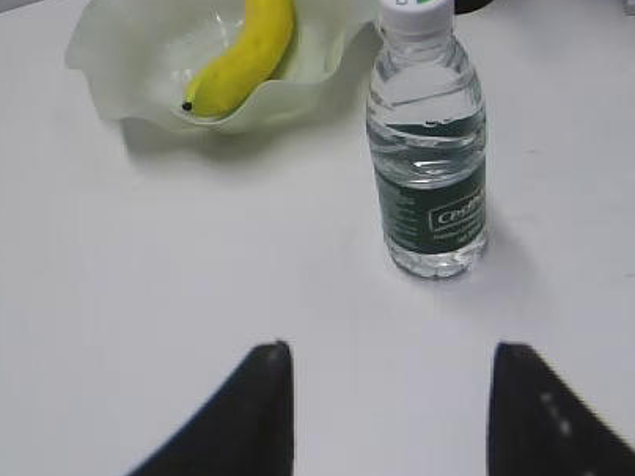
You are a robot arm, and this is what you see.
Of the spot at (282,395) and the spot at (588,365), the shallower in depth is the spot at (282,395).
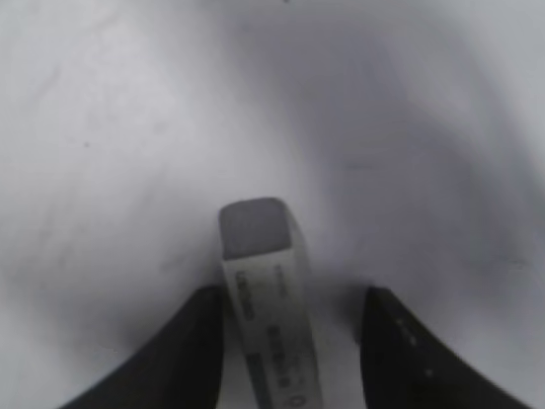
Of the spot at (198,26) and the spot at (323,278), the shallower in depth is the spot at (198,26).
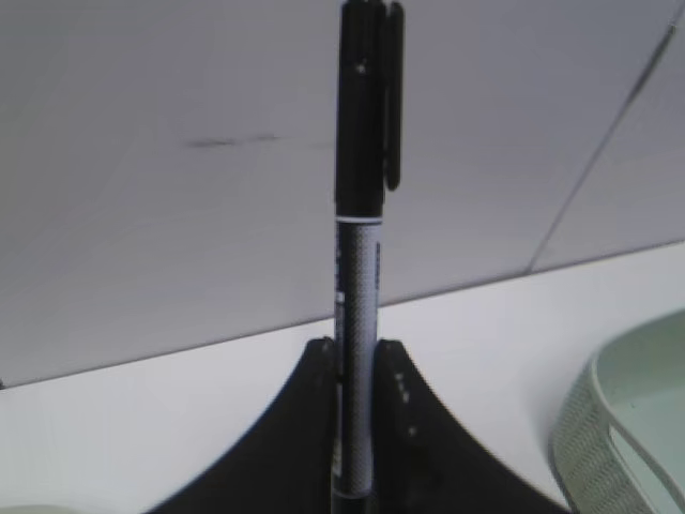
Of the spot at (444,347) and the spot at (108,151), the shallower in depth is the spot at (108,151).
